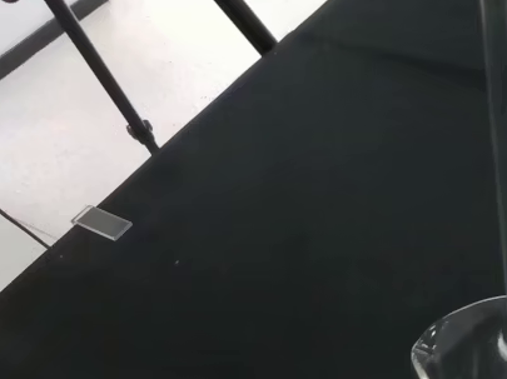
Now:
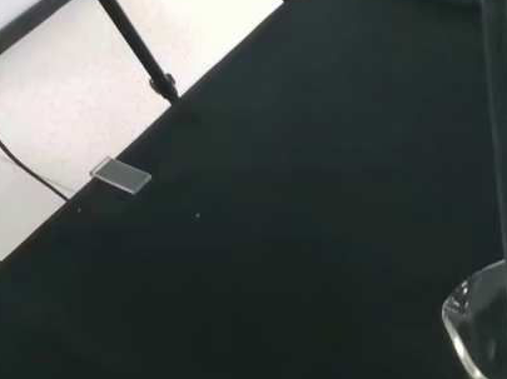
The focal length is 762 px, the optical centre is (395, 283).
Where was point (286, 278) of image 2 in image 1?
[263, 321]
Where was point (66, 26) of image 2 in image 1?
[43, 71]
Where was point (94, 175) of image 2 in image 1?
[76, 223]
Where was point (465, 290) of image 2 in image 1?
[432, 333]
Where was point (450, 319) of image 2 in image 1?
[418, 360]
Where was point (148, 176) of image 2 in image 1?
[129, 224]
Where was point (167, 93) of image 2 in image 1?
[144, 139]
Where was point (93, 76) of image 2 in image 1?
[69, 120]
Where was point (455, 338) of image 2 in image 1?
[423, 378]
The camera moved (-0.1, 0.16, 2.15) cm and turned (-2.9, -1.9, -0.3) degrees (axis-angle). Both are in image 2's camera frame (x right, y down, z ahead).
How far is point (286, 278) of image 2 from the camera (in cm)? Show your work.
Match in image 1: (263, 321)
Lens distortion: small
Without the rotation = (263, 321) rotated by (2.9, 1.9, 0.3) degrees = (289, 282)
Parallax in y = 282 - 278 = 4 px, too small to triangulate
Depth: about 43.7 cm
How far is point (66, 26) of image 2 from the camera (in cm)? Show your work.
Match in image 1: (43, 71)
Lens distortion: small
Without the rotation = (43, 71) rotated by (2.9, 1.9, 0.3) degrees = (69, 30)
Parallax in y = 30 - 26 = 4 px, too small to triangulate
Depth: about 217.8 cm
